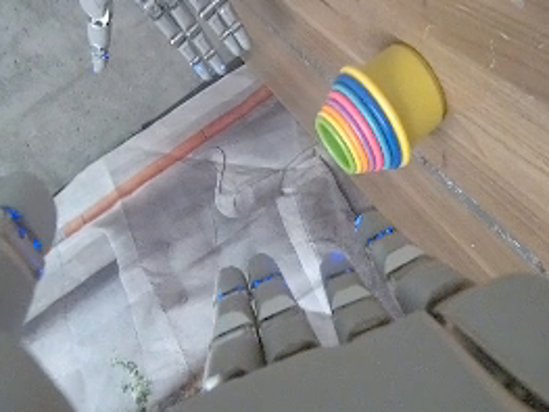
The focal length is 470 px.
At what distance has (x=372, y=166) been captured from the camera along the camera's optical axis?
360 millimetres

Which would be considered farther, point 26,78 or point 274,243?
point 26,78

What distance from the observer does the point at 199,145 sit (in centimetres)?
100.0

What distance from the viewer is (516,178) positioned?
322 millimetres

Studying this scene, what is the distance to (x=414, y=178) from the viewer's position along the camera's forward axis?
508 millimetres

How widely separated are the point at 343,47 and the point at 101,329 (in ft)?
2.083

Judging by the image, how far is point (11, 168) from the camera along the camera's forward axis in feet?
3.378

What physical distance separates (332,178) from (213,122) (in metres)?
0.331

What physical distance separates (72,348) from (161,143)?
432 mm

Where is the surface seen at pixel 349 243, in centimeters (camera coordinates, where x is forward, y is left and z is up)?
(74.6, -12.1, -5.7)

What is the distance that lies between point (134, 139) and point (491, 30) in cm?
92.8

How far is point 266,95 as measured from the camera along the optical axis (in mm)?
1010

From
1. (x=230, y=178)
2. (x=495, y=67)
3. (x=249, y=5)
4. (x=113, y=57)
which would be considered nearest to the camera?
(x=495, y=67)

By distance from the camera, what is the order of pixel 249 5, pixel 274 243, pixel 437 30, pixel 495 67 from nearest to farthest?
pixel 495 67 → pixel 437 30 → pixel 249 5 → pixel 274 243

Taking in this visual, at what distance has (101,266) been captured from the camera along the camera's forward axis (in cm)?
90.7

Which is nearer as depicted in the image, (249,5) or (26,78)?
(249,5)

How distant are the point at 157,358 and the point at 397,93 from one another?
619 millimetres

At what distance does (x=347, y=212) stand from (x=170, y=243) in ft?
1.097

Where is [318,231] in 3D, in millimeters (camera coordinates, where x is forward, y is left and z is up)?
(776, -74, -40)

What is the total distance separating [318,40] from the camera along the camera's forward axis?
0.526 meters

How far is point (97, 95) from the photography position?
1026mm

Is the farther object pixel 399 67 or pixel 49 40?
pixel 49 40

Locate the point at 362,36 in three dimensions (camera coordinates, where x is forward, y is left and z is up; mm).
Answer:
(415, -77, 135)
